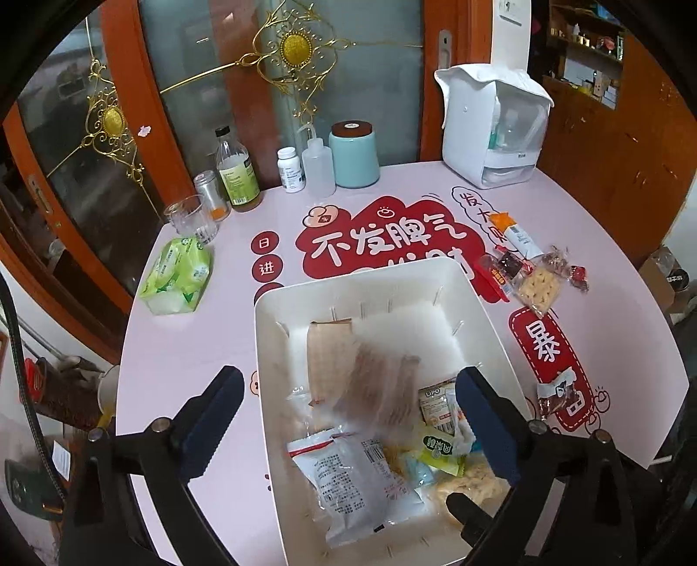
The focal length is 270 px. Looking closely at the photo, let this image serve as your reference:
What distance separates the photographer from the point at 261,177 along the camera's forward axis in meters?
0.61

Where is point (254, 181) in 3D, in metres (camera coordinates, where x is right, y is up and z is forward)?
(-0.199, 0.245, 0.522)

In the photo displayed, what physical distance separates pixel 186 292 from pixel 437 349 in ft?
1.28

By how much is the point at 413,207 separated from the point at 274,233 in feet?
0.93

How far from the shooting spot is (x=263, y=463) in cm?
26.4

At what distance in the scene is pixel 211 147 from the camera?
501 millimetres

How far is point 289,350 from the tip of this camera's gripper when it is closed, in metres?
0.23

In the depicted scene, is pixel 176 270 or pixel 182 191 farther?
pixel 182 191

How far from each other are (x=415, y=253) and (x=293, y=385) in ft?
0.94

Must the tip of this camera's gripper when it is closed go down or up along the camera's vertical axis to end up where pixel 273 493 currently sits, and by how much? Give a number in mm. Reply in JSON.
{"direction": "down", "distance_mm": 129}

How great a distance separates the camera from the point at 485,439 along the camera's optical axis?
7.8 centimetres

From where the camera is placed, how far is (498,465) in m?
0.06

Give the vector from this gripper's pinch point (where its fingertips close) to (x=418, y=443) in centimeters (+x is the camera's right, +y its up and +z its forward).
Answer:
(7.4, -11.8, 10.9)

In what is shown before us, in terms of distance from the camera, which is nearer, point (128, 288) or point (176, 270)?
point (176, 270)

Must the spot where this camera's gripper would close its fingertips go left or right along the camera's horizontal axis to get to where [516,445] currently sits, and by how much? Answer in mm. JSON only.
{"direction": "right", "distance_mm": 51}

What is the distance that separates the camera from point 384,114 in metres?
0.56

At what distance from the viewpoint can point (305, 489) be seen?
233 millimetres

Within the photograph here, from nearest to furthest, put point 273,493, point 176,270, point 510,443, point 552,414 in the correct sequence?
point 510,443
point 273,493
point 552,414
point 176,270

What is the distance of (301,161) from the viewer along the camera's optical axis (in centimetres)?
53.5

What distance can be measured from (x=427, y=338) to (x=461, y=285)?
8.7cm

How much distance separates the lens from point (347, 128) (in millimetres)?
484

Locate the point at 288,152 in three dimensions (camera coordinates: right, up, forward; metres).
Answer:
(-0.124, 0.305, 0.509)

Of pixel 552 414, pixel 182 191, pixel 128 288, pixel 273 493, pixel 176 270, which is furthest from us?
pixel 128 288

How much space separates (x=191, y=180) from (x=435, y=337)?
24.79 inches

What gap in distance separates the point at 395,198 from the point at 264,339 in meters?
0.41

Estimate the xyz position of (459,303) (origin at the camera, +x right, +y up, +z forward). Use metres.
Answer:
(0.141, -0.011, 0.317)
